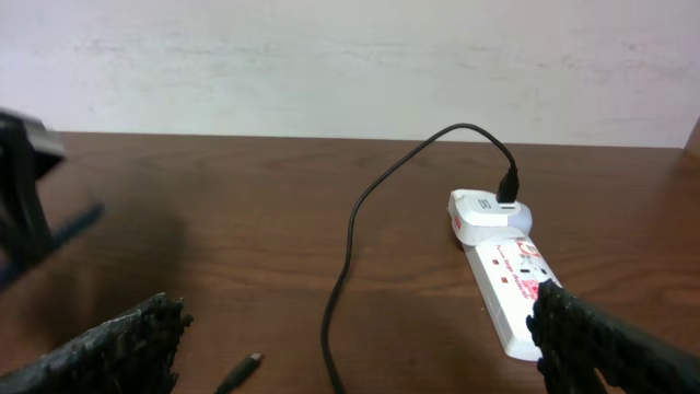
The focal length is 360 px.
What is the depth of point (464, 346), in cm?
27.2
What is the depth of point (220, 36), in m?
0.53
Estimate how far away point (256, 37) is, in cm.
53.0
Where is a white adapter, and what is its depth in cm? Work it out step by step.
Position in the image: (492, 224)
Opposite edges: (477, 283), (540, 256)
Size in pixels = sqrt((540 - 477)**2 + (283 - 256)**2) = 69 px
Physical size ~ 6.3 cm
Depth = focal length * physical size / size in pixels = 360 * 6.3 / 69 = 32.9 cm
